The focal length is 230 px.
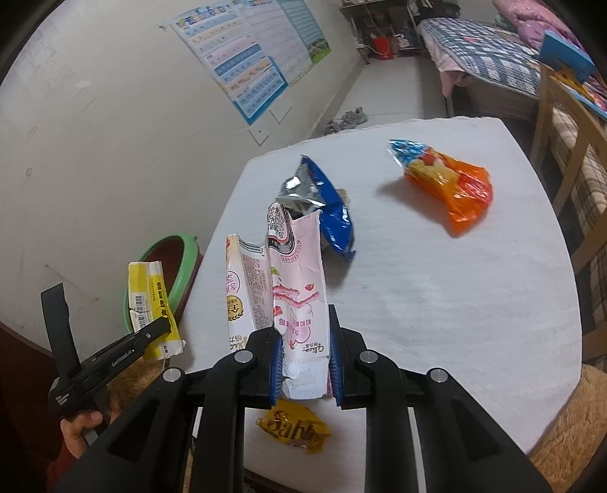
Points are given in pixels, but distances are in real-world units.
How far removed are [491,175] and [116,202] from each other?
30.76 inches

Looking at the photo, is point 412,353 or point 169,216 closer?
point 412,353

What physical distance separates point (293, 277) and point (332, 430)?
6.65 inches

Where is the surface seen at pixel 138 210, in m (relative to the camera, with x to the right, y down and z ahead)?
(-0.457, -0.124, 0.519)

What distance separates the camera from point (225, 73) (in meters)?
0.643

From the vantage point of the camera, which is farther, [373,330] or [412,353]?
[373,330]

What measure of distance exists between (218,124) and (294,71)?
0.640 meters

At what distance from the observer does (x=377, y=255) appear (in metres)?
0.249

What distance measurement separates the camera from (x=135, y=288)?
218mm

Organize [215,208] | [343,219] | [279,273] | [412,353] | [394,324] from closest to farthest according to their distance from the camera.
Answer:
[279,273], [412,353], [394,324], [343,219], [215,208]

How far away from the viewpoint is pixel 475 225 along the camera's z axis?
0.686ft

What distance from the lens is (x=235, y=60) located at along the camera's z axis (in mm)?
657

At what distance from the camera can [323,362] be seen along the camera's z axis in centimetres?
9.3

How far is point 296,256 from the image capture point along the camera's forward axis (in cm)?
12.1

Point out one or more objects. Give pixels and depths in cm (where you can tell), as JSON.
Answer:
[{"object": "orange snack bag", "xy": [452, 182], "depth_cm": 20.7}, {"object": "white table", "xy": [436, 303], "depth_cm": 19.4}, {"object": "small yellow wrapper", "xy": [296, 429], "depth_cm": 15.9}, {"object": "wooden chair", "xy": [574, 169]}, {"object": "yellow carton", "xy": [152, 303], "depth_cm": 23.0}]

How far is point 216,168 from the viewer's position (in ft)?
2.364

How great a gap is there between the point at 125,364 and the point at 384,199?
1.123 ft

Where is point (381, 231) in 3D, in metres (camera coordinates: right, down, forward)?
(0.091, -0.028, 0.261)
